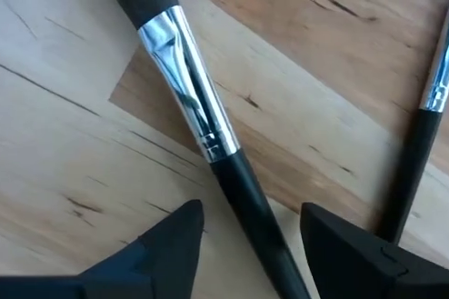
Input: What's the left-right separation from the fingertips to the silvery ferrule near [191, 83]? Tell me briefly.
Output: 21 mm to the left.
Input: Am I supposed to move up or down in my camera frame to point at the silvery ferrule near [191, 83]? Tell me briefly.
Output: Needs to go up.
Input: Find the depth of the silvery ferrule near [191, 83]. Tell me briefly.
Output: Close to 85 mm.
